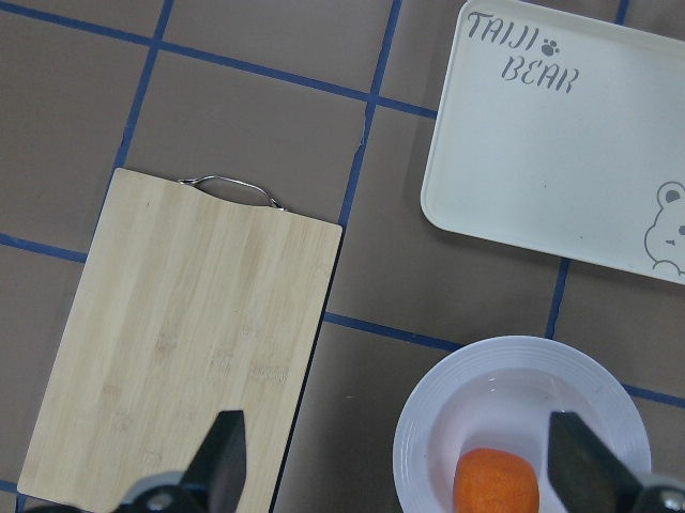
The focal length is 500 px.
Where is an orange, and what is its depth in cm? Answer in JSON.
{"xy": [496, 481], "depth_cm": 45.1}
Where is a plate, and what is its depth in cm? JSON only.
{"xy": [490, 395], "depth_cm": 50.2}
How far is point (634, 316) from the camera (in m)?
0.532
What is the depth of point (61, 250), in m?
0.510
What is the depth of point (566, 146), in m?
0.539
